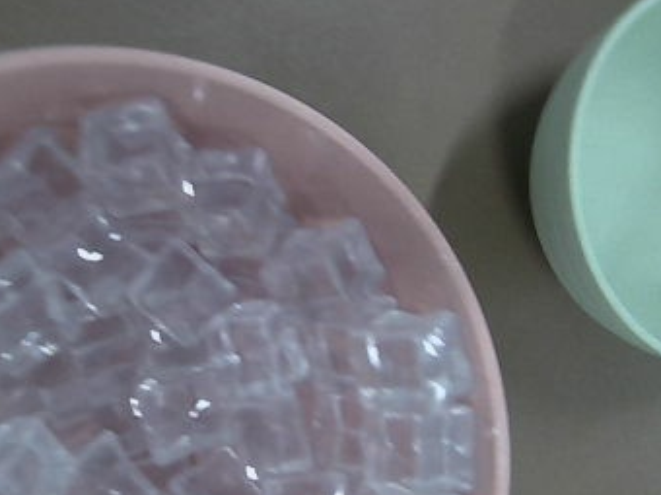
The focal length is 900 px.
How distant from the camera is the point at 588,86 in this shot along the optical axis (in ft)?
0.947

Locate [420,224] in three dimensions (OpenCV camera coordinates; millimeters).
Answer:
(23, -6, 238)

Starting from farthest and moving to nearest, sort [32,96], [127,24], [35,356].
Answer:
[127,24] → [35,356] → [32,96]

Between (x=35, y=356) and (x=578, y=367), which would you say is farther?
(x=578, y=367)

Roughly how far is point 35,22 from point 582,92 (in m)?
0.172

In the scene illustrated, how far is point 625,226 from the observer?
0.356 meters

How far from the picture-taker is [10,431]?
8.94 inches

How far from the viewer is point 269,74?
310mm

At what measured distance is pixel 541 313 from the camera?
348 mm

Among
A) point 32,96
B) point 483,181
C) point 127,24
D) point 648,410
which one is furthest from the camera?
point 648,410

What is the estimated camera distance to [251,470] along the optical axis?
249 mm

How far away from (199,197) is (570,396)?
7.32 inches

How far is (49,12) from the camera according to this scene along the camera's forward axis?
0.931 ft

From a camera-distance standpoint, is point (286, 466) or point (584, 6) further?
point (584, 6)

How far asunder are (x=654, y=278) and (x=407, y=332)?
0.510 feet

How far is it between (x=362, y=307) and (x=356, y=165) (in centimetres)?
3.8

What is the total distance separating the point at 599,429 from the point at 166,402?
190 millimetres

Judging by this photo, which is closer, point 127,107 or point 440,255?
point 127,107

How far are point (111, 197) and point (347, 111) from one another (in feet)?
0.387

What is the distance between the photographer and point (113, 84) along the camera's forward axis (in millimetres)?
215

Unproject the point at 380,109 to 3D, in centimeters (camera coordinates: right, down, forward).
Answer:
(1.7, -4.9, 32.5)

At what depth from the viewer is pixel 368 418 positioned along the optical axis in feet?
0.801

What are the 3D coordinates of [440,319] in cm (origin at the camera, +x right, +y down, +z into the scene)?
(2.8, 1.9, 23.7)
